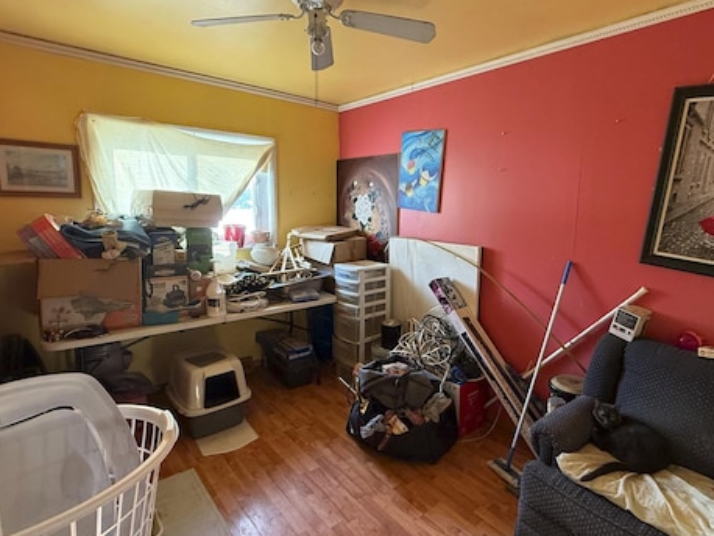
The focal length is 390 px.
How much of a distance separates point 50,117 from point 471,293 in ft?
9.43

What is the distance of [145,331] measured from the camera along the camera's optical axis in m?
2.38

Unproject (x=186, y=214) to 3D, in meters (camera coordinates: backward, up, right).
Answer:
(-2.55, 0.34, -1.03)

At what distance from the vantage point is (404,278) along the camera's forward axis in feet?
10.3

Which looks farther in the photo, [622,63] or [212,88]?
[212,88]

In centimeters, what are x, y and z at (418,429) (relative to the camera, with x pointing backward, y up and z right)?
(-215, -89, 36)

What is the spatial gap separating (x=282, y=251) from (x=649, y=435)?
2803 millimetres

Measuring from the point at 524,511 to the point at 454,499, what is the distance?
502 mm

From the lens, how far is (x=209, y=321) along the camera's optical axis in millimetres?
2577

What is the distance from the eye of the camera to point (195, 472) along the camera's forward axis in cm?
225

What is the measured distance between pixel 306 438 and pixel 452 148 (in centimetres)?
216

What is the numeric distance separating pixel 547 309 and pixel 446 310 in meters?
0.63

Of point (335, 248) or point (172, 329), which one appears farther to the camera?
point (335, 248)

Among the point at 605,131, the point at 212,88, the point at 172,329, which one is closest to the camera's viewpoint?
the point at 605,131

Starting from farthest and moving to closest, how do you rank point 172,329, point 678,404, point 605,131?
point 172,329
point 605,131
point 678,404

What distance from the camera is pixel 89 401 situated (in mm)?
1121

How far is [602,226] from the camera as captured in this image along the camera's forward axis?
6.34ft

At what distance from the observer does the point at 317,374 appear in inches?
127

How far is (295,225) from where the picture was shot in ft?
12.0

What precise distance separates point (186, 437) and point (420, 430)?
1.43 meters

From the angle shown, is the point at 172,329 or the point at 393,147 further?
the point at 393,147

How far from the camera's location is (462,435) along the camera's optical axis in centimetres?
241

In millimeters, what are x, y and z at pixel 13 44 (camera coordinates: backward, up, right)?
(-2452, 1285, -1930)
